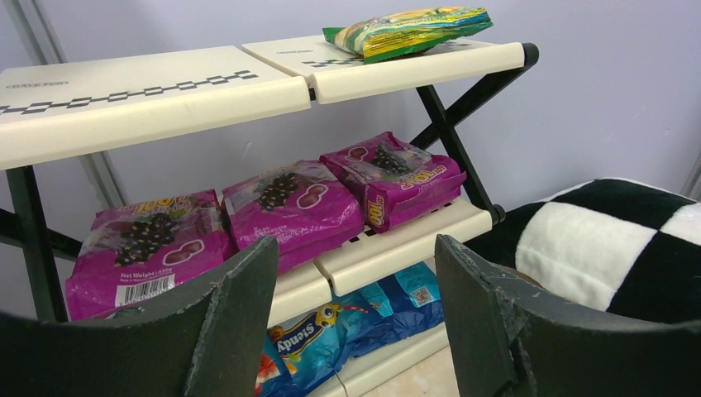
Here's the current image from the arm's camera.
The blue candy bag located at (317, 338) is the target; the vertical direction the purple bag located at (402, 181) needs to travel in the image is down.
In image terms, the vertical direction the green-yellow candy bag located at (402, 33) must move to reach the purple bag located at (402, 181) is down.
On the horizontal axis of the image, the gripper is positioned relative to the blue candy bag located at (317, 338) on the right.
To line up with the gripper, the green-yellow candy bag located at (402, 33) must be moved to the left in this image.
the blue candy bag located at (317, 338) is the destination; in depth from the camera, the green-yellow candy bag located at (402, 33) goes farther
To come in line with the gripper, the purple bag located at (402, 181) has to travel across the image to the left.
